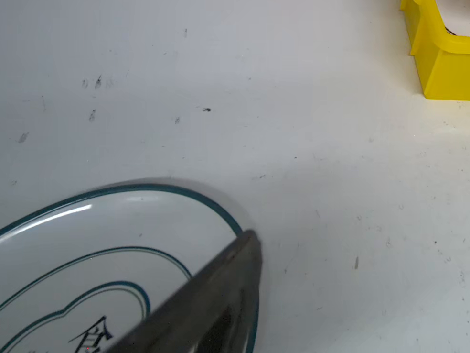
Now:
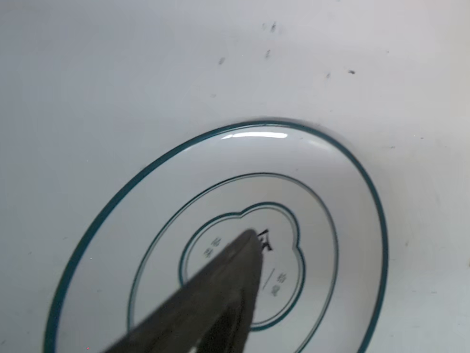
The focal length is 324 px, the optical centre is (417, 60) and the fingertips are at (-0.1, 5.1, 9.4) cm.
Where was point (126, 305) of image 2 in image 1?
out of view
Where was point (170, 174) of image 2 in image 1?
out of view
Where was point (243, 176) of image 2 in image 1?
[68, 264]
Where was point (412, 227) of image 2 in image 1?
[290, 251]
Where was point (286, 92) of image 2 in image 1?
[123, 152]
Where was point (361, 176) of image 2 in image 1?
[222, 217]
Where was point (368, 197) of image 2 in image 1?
[232, 237]
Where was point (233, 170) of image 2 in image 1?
[51, 262]
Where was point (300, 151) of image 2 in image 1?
[143, 213]
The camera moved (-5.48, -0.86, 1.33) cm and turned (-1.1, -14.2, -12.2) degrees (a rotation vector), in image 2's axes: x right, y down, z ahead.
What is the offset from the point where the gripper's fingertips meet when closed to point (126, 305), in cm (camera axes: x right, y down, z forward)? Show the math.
In image 1: out of view, so can't triangulate
Depth ≈ 18.7 cm
Right of the camera ≈ -16.9 cm
Down from the camera ≈ 13.3 cm
Offset = (right, down, depth) - fingertips = (-16.9, 13.3, 18.7) - (-0.1, 5.1, 9.4) = (-16.8, 8.2, 9.3) cm
Between the fingers? no
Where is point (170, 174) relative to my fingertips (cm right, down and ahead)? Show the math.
In image 1: out of view, so can't triangulate
Depth ≈ 23.0 cm
Right of the camera ≈ -17.6 cm
Down from the camera ≈ 7.6 cm
Offset = (right, down, depth) - fingertips = (-17.6, 7.6, 23.0) - (-0.1, 5.1, 9.4) = (-17.5, 2.5, 13.6) cm
Between the fingers? no
